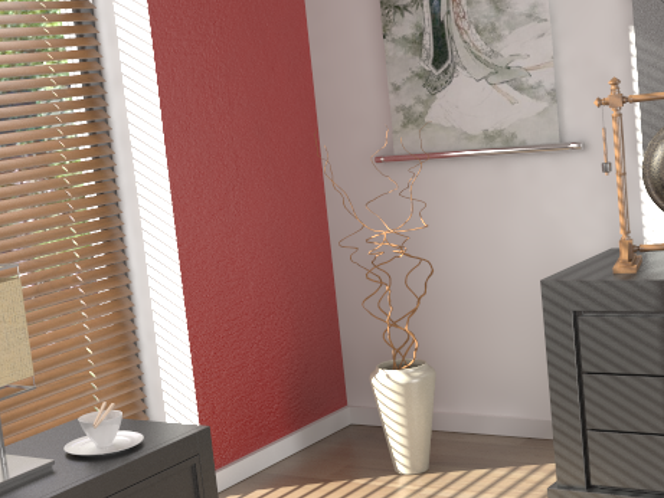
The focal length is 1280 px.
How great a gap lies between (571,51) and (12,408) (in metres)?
1.89

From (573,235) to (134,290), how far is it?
1.32 meters

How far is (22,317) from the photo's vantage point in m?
2.64

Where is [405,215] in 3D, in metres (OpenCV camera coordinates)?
(0.24, -0.11, 4.18)

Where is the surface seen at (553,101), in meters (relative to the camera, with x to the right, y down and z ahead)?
(0.65, -0.43, 3.83)

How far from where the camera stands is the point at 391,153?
4.17 metres

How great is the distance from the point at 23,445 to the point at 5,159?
2.94 feet

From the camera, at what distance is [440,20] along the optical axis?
3980 millimetres

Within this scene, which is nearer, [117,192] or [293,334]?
[117,192]

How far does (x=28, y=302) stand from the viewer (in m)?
3.44

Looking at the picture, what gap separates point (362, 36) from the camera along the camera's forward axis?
4158mm

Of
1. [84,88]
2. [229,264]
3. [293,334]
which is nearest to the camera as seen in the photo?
[84,88]

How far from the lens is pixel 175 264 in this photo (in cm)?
370

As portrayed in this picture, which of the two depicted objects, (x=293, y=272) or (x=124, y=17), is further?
(x=293, y=272)

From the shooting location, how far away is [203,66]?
3.80m

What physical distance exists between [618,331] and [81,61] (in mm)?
1681

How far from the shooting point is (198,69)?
3776mm

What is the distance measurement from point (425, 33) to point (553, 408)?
1.29m

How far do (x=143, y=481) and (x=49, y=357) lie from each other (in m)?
0.89

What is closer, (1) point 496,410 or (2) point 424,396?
(2) point 424,396

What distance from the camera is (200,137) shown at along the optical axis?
12.4ft

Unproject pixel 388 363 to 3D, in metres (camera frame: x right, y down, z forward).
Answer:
(0.17, 0.34, 3.86)

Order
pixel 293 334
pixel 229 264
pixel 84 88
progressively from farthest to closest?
1. pixel 293 334
2. pixel 229 264
3. pixel 84 88
